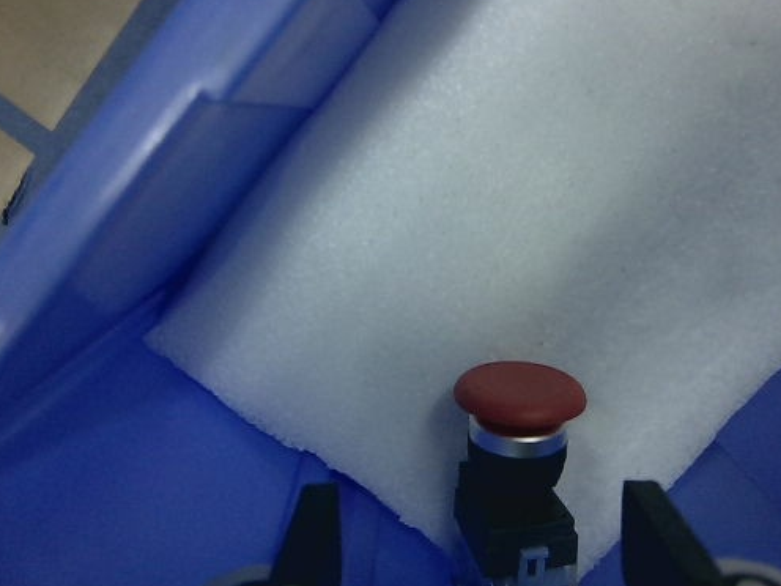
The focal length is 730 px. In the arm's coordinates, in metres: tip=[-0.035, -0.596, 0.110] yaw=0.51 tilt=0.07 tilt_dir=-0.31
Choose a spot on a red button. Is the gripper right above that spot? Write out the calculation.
Red button: pixel (517, 399)
Spot straight below the gripper: (450, 397)
Error right in the image ≈ 0.017 m
Error up in the image ≈ 0.009 m
Image right, in the arm's axes = (cos(yaw), sin(yaw)) = (cos(0.51), sin(0.51)) = (0.873, 0.488)
Image up, in the arm's axes = (-sin(yaw), cos(yaw)) = (-0.488, 0.873)
Move = error right × image right + error up × image up = 0.017 × (0.873, 0.488) + 0.009 × (-0.488, 0.873) = (0.010, 0.016) m
New position = tip + move = (-0.035, -0.596) + (0.010, 0.016) = (-0.025, -0.580) m
Length of the move = √(0.010² + 0.016²) = 0.019 m
Lined up (within 0.02 m)? 0.019 < 0.02, so yes
